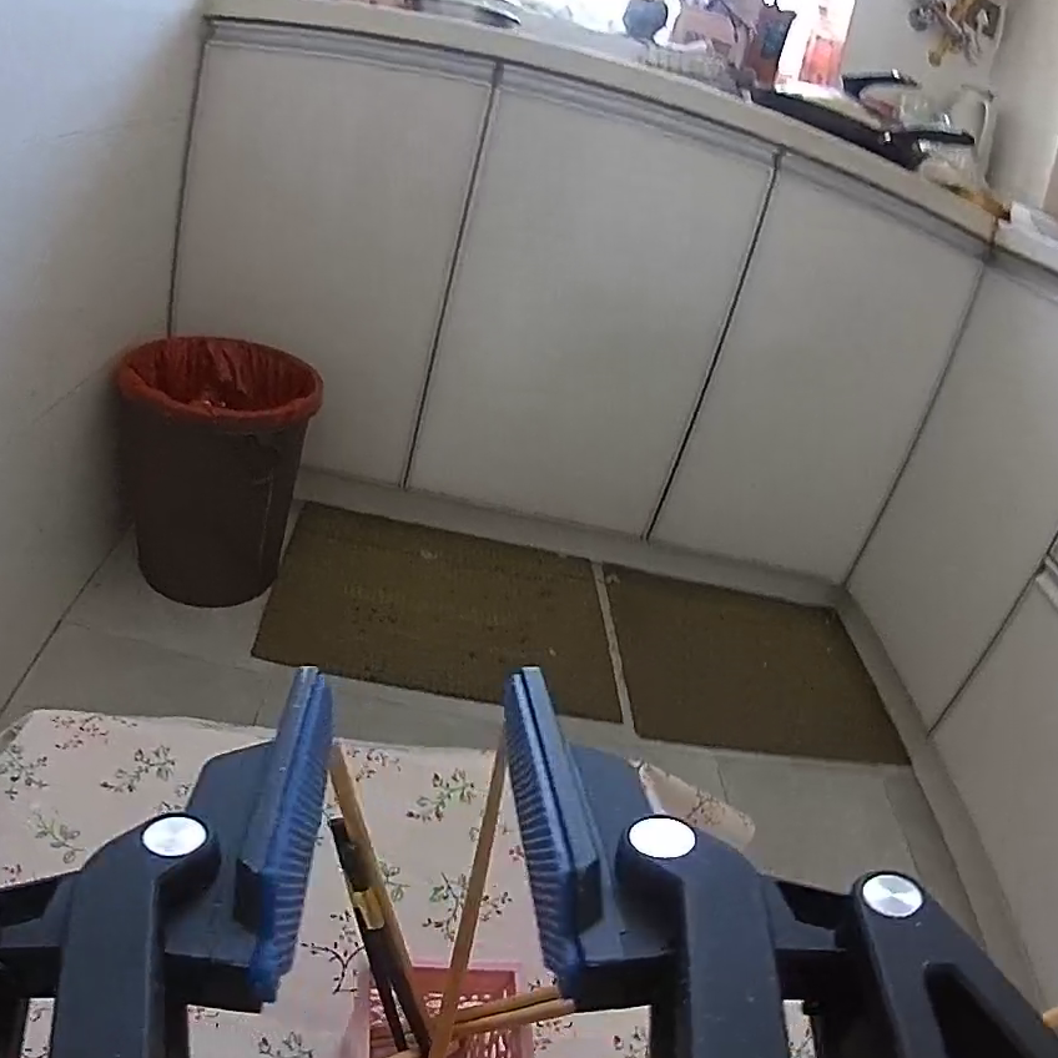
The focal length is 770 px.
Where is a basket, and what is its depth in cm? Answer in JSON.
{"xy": [503, 1054], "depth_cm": 28.1}
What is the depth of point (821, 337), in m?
1.015
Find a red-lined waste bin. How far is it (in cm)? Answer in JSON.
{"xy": [212, 413], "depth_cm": 82.5}
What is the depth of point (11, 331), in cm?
64.7
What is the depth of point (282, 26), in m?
0.858
